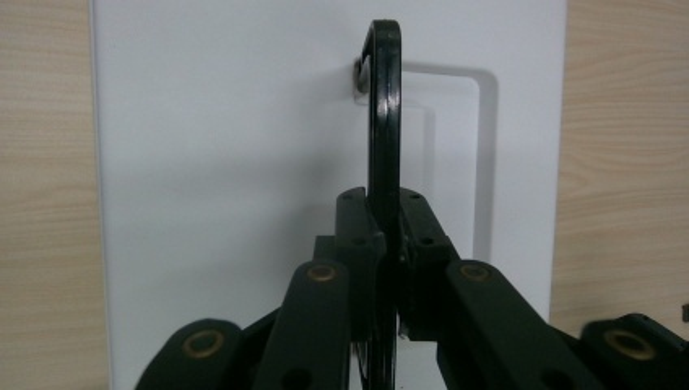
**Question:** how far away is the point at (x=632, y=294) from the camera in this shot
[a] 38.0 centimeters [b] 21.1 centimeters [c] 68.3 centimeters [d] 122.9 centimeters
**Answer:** [a]

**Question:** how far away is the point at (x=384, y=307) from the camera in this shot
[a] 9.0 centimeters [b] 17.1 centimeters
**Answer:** [a]

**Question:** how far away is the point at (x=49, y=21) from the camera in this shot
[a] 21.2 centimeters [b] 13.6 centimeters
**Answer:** [a]

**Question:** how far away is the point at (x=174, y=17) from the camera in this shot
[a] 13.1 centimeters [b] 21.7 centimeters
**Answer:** [b]

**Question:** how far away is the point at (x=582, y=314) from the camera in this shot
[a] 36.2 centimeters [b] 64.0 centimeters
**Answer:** [a]

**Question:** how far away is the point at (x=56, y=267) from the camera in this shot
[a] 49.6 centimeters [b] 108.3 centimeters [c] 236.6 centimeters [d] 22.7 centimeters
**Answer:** [d]

